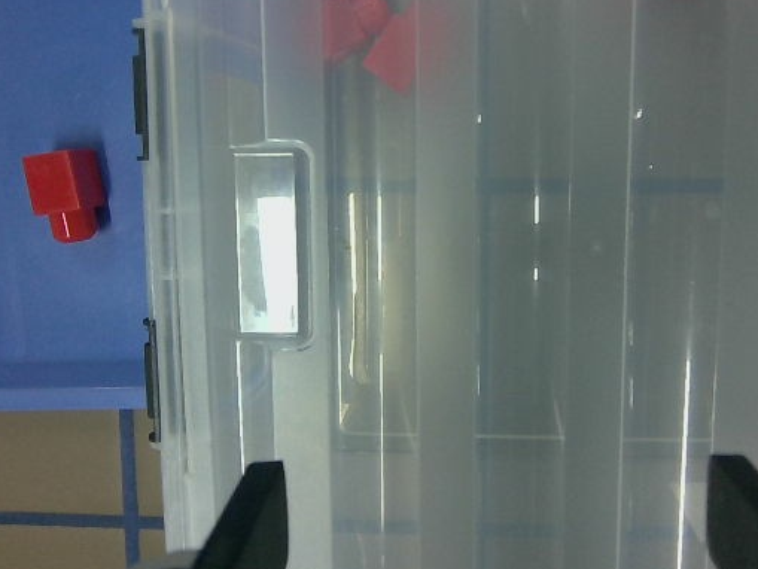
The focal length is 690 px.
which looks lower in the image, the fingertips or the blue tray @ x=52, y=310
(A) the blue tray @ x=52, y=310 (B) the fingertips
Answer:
(B) the fingertips
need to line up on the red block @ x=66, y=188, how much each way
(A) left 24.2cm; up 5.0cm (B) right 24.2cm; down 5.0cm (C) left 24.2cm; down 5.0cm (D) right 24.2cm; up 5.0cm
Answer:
(A) left 24.2cm; up 5.0cm
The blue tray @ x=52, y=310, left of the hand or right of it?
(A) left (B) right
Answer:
(A) left
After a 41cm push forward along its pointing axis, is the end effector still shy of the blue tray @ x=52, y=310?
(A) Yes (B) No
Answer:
(B) No
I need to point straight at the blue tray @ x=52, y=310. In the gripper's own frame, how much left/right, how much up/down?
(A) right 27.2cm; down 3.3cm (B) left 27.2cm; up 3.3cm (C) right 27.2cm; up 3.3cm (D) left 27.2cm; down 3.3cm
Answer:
(D) left 27.2cm; down 3.3cm
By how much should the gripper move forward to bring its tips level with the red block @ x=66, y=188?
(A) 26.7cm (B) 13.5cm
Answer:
(A) 26.7cm
